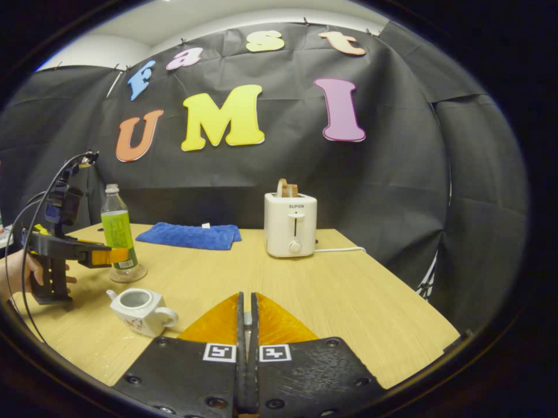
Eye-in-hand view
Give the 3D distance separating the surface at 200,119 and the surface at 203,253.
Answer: 62.7 cm
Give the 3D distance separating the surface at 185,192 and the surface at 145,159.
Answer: 31.6 cm
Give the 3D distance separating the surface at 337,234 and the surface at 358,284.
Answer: 36.2 cm
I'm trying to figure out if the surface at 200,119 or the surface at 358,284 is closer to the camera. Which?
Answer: the surface at 358,284
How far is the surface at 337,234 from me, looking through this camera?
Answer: 67.3 cm
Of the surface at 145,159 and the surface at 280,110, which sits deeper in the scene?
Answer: the surface at 145,159
